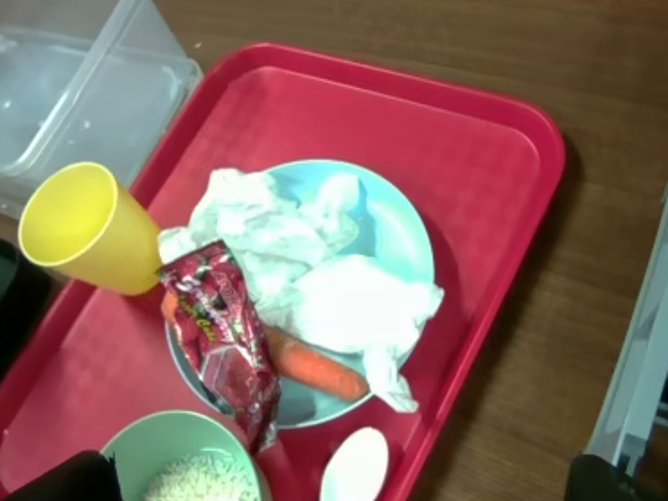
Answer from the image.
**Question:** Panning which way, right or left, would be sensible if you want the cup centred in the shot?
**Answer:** Left

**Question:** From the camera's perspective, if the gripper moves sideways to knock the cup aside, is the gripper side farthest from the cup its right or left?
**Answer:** Right

